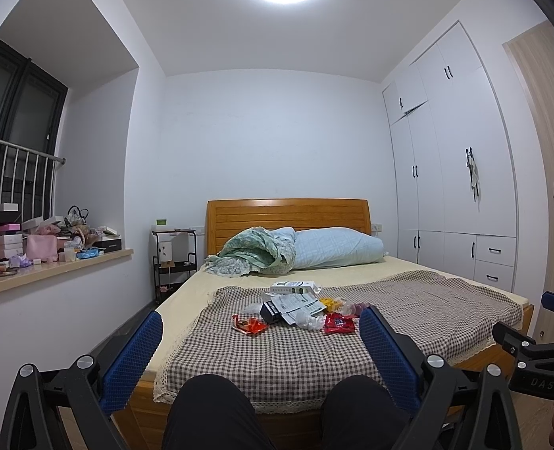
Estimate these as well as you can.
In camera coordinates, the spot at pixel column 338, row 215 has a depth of 2.469 m.
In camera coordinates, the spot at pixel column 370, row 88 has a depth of 2.662 m.
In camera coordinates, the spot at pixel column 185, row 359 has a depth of 0.493 m.
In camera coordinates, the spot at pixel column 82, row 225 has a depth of 1.320 m.
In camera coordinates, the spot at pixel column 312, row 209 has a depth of 2.441 m.
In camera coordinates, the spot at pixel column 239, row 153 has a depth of 2.418 m.
